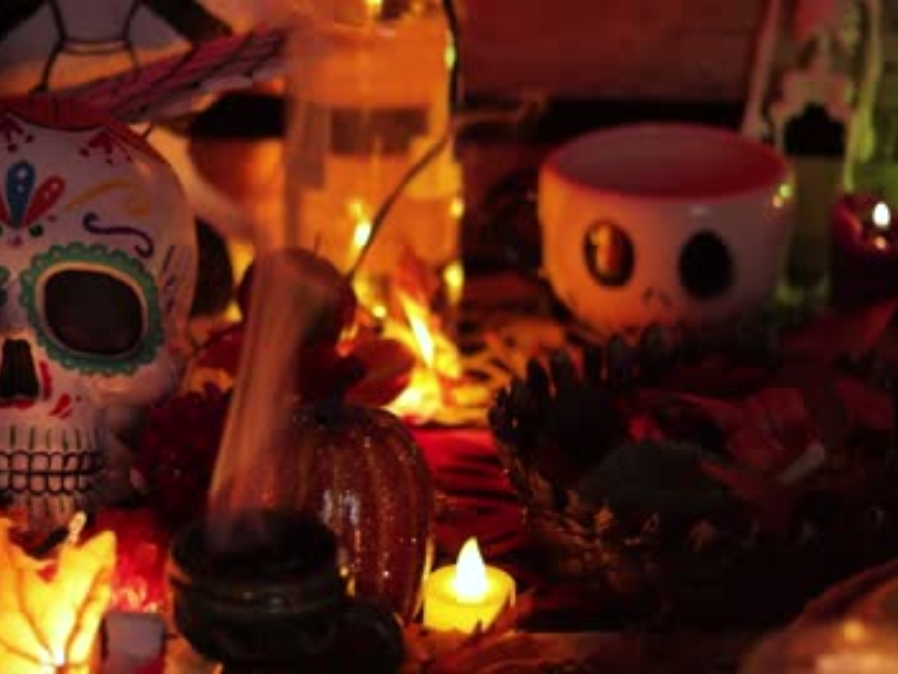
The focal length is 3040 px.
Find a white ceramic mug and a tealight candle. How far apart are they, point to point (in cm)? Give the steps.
White ceramic mug: at (664, 225), depth: about 138.1 cm
Tealight candle: at (871, 251), depth: about 140.9 cm
Difference across the image: about 9.9 cm
Depth difference = 140.9 - 138.1 = 2.8 cm
Distance = sqrt(difference across the image^2 + depth difference^2) = sqrt(9.9^2 + 2.8^2) = 10.3 cm
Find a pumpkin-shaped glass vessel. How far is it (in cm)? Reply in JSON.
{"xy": [366, 496], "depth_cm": 115.9}
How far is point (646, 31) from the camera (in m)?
1.565
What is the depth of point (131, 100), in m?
1.313
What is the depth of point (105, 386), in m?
1.199
